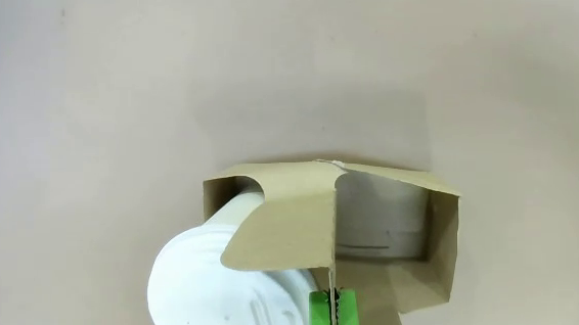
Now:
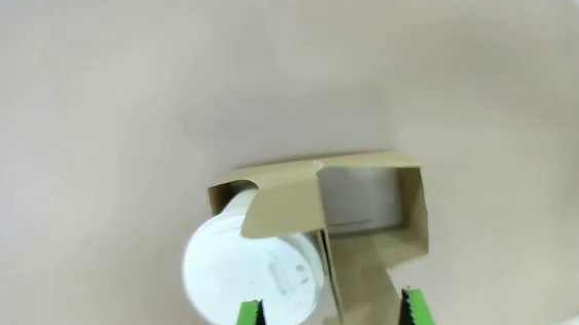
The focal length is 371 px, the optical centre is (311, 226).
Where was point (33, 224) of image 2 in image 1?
[21, 184]
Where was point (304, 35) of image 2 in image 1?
[347, 21]
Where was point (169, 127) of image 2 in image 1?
[177, 102]
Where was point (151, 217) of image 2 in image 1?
[143, 199]
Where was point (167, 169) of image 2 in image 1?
[167, 149]
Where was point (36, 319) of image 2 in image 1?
[12, 284]
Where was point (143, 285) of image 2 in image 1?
[124, 272]
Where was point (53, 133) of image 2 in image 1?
[56, 90]
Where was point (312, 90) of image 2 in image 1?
[346, 86]
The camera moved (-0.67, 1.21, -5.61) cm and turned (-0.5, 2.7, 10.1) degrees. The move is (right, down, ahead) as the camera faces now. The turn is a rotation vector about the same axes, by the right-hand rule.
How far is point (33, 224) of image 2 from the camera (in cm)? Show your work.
In image 1: (21, 184)
Lens distortion: too large to triangulate
Estimated depth ≈ 38.7 cm
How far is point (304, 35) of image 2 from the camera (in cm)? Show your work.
In image 1: (347, 21)
Lens distortion: too large to triangulate
Estimated depth ≈ 34.2 cm
